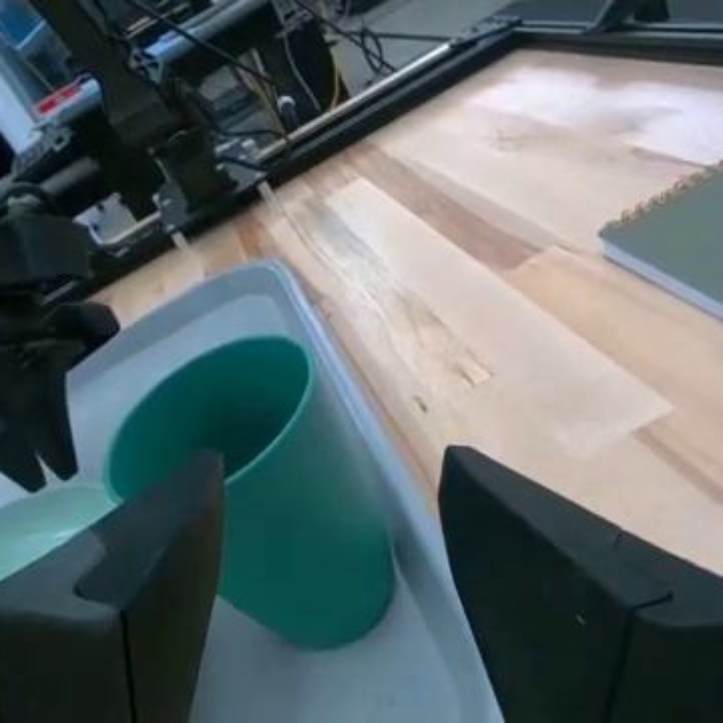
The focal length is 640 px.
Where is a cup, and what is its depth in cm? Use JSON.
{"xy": [235, 404], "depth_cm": 26.2}
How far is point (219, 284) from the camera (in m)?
0.55
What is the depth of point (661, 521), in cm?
22.7
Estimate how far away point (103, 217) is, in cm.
118.4
